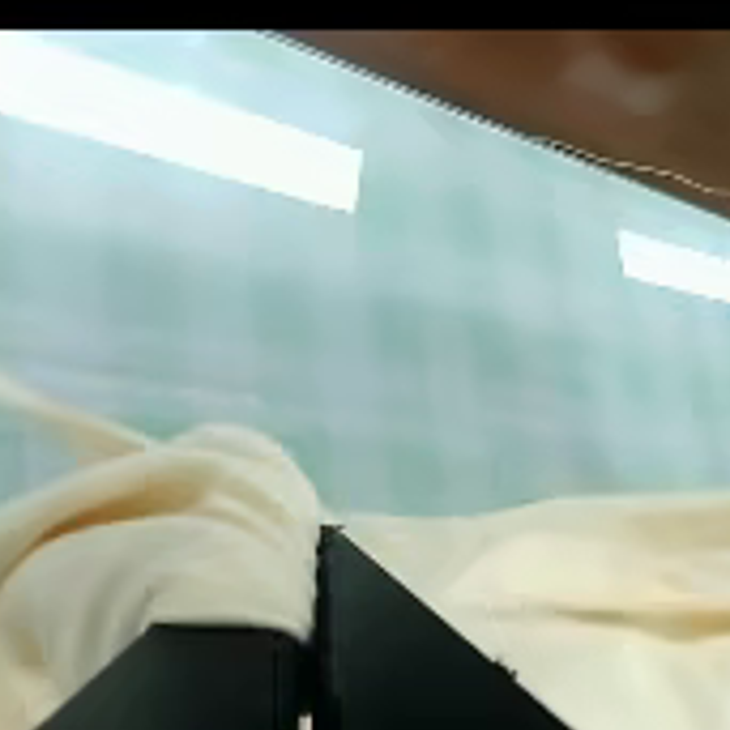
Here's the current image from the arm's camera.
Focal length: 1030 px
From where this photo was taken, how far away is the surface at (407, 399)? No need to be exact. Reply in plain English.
Approximately 534 millimeters.
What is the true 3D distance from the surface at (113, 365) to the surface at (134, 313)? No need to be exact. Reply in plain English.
approx 28 millimeters
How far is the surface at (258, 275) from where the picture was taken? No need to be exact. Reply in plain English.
I'd say 492 millimeters.
